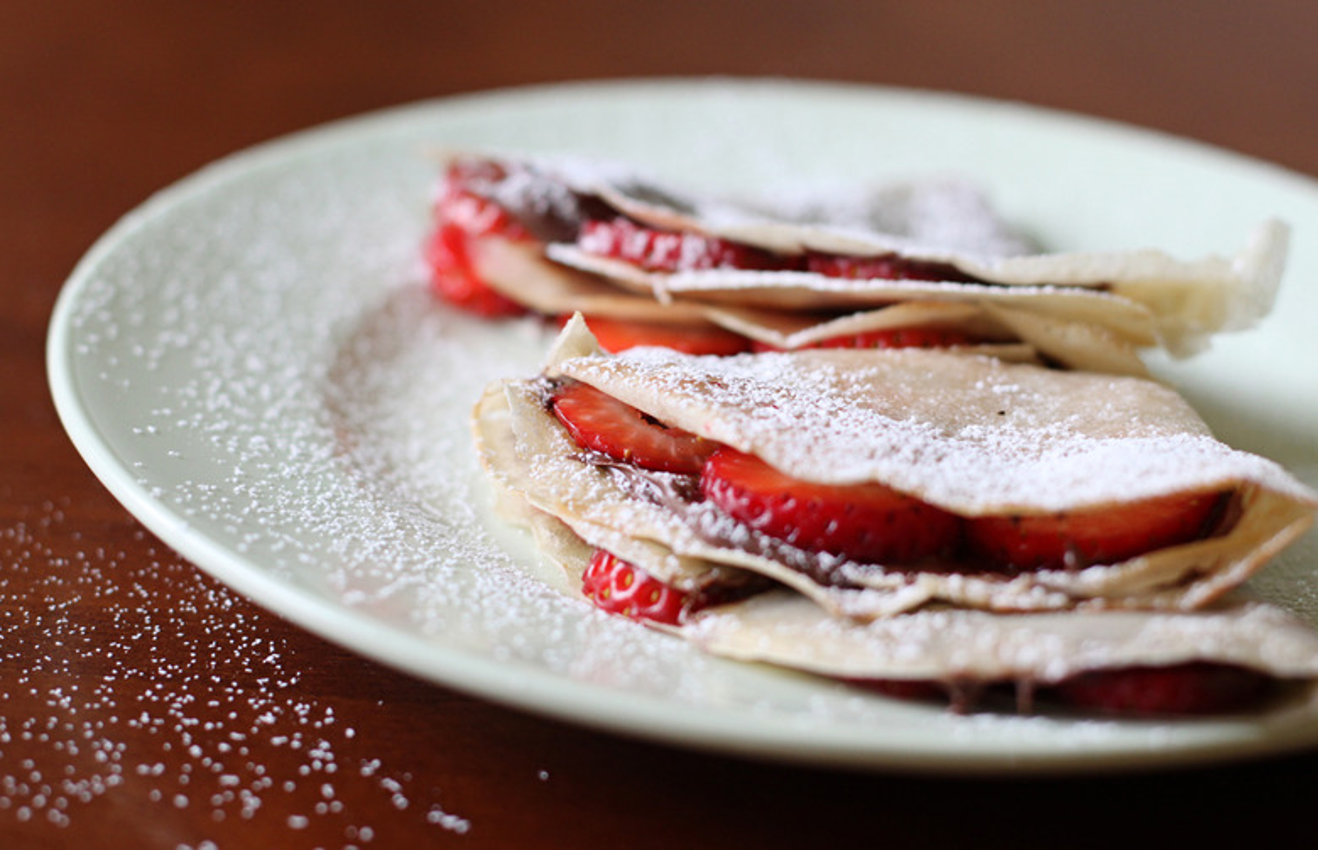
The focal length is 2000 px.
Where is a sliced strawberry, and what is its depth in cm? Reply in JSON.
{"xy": [1094, 531], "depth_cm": 27.4}
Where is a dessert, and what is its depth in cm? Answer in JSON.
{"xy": [820, 272], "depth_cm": 35.1}
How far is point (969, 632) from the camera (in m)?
0.258
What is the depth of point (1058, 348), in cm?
33.7
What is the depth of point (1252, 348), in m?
0.378
